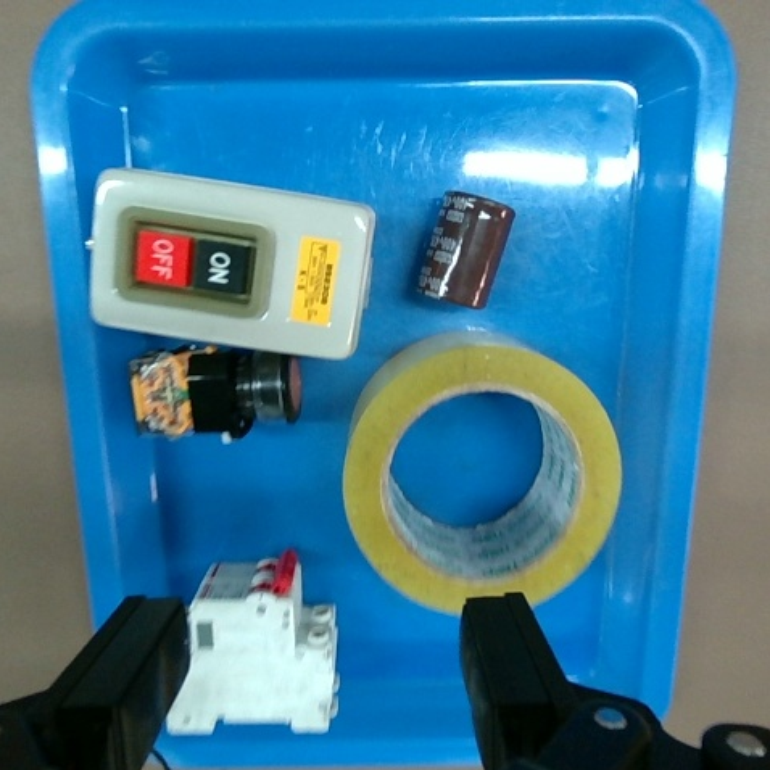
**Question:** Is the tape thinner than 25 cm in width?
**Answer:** Yes.

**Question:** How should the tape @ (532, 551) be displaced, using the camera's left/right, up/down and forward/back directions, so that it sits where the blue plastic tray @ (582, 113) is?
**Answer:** 1.9 cm to the right, then 18.3 cm up, then 0.6 cm back.

